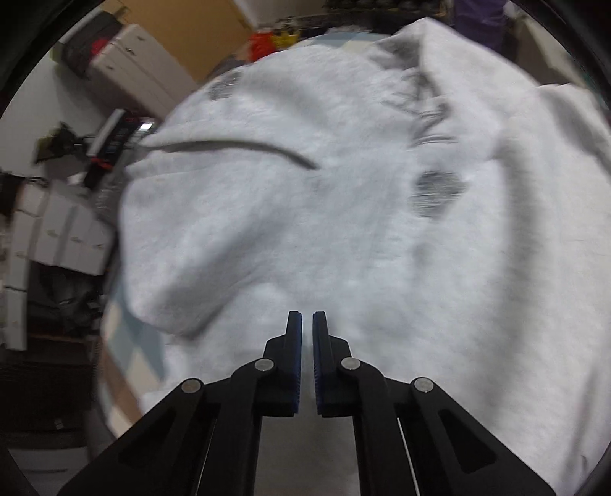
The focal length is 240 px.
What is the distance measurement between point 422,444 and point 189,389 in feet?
0.242

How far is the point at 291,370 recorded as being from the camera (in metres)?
0.078

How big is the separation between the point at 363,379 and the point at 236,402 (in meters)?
0.040

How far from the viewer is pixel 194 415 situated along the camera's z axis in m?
0.052

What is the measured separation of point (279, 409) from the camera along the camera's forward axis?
64mm

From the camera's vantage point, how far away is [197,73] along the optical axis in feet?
3.810

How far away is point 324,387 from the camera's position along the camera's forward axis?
70mm

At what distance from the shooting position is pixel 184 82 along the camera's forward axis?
2.676ft

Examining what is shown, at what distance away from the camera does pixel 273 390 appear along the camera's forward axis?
68 millimetres

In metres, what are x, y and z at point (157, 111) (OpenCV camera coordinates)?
(-0.731, -0.742, 0.811)

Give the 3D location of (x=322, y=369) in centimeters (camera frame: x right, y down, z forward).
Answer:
(0.6, 3.9, 7.8)

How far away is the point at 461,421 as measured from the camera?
0.147 feet

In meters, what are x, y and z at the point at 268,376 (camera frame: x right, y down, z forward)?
(-0.012, 0.039, 0.072)

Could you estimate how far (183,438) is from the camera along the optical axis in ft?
0.140
